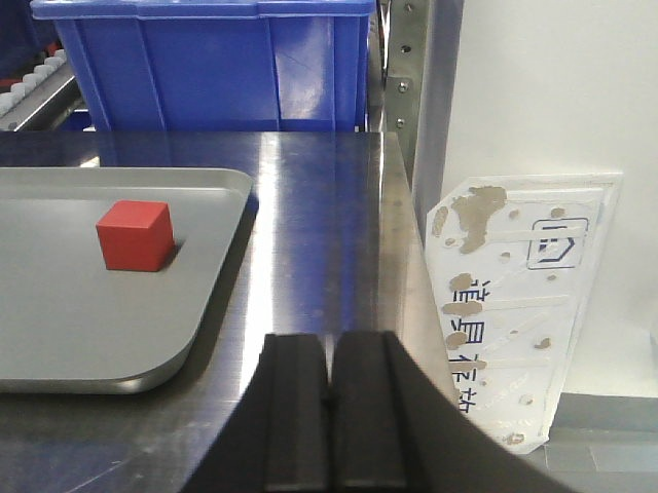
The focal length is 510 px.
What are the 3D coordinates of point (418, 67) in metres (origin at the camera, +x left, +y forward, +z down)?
(-0.116, 0.651, -0.207)

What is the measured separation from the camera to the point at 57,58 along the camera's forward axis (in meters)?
0.84

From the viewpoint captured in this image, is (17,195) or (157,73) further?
(157,73)

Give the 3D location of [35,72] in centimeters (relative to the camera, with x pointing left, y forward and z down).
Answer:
(46.0, 81.1, -24.8)

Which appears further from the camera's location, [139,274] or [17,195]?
[17,195]

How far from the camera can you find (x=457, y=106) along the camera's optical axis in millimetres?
760

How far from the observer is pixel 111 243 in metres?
0.32

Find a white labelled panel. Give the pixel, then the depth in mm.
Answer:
[514,308], 923 mm

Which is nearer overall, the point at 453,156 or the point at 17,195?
the point at 17,195

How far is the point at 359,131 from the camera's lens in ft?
1.84

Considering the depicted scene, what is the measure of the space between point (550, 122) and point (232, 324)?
2.132 ft

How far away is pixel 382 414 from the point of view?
84 millimetres

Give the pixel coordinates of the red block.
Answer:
(135, 235)

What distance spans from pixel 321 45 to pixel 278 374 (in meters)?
0.47

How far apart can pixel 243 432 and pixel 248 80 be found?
1.681ft

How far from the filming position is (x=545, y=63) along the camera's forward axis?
725mm

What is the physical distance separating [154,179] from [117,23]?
0.627ft

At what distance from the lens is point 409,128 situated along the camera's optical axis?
689 mm

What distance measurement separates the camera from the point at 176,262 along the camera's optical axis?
13.50 inches
